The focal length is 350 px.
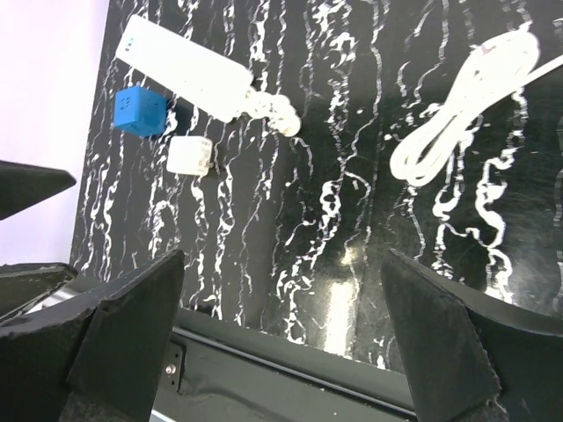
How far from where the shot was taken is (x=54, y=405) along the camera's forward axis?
0.068m

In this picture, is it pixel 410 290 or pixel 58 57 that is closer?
pixel 410 290

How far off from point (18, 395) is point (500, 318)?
9.7 cm

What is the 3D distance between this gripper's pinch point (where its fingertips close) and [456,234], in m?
0.267

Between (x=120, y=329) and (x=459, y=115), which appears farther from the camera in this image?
(x=459, y=115)

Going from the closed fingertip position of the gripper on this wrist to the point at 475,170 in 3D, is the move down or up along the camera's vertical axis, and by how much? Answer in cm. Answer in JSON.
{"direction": "up", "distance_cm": 6.4}

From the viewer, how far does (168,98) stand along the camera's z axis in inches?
22.87

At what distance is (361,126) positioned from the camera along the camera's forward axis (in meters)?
0.410

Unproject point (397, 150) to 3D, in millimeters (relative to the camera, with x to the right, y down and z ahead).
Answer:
(123, -70, 378)

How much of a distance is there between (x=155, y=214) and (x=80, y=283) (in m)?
0.237

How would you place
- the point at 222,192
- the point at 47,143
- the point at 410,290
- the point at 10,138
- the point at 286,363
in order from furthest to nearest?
the point at 47,143 → the point at 10,138 → the point at 222,192 → the point at 286,363 → the point at 410,290

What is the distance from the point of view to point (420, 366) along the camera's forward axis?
0.107 m

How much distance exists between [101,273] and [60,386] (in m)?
0.632

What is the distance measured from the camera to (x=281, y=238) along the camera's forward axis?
0.448m

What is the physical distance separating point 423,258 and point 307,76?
0.894ft

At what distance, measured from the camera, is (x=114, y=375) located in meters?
0.090

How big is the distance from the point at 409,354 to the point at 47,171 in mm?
262

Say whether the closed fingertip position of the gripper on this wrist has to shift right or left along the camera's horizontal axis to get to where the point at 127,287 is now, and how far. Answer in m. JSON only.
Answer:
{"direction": "left", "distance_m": 0.045}

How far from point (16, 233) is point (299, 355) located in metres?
0.593

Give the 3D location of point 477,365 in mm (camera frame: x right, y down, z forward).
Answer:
(43, 34, 77)

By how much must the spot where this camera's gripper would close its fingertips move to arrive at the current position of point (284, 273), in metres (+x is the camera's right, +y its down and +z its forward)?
(0.001, 0.056, 0.292)

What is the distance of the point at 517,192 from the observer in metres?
0.327

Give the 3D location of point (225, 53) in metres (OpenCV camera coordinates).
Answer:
(-0.092, -0.250, 0.529)

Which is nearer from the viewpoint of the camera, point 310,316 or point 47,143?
point 310,316

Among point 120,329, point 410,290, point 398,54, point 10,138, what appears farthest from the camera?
point 10,138

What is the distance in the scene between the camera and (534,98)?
1.075 ft

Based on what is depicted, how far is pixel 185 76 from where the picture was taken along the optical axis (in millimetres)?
523
